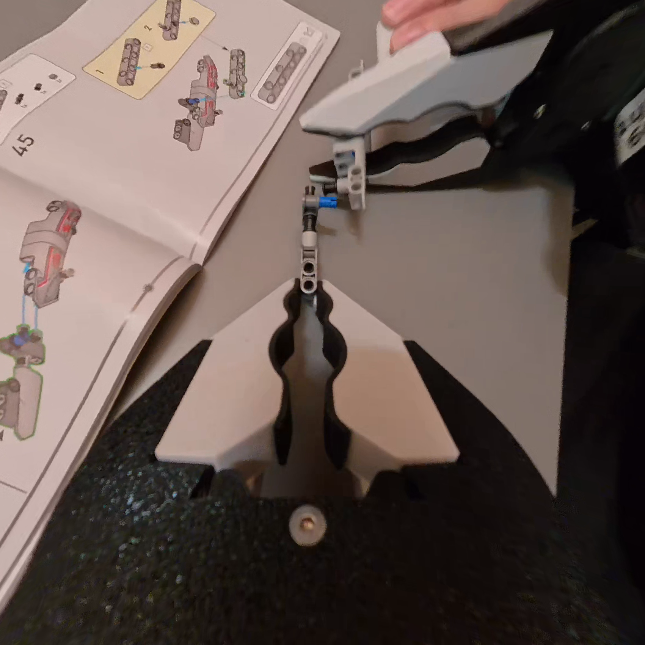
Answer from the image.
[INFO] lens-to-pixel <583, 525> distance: 18.2 centimetres
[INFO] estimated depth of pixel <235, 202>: 15.2 centimetres
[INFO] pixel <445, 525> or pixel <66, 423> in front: Pixel <445, 525>
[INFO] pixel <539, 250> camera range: 21.1 centimetres
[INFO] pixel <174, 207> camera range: 14.3 centimetres
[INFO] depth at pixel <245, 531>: 5.0 centimetres
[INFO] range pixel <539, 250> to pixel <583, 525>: 16.5 centimetres
